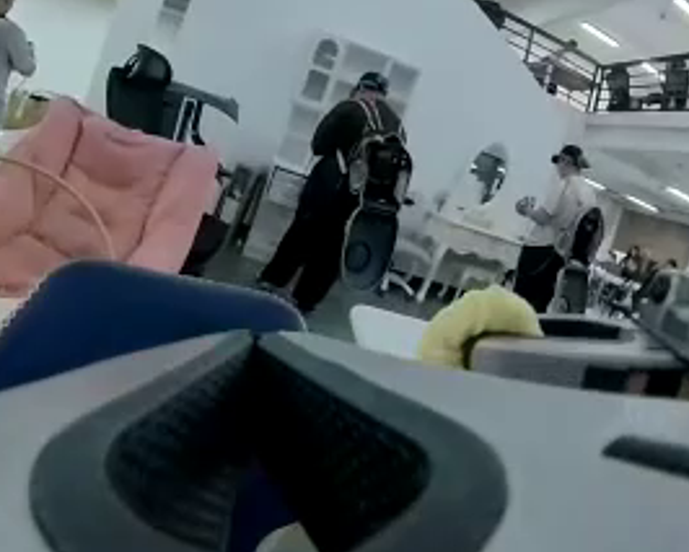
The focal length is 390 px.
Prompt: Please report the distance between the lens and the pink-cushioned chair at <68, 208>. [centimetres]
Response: approx. 106.6 centimetres

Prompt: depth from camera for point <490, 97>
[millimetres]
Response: approx. 3615 millimetres

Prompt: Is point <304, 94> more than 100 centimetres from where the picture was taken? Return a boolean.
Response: true

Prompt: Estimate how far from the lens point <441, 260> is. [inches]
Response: approx. 146.7 inches

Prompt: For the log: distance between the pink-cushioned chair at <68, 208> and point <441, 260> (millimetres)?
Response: approx. 3202 millimetres

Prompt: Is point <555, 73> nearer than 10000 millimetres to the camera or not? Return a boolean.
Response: true

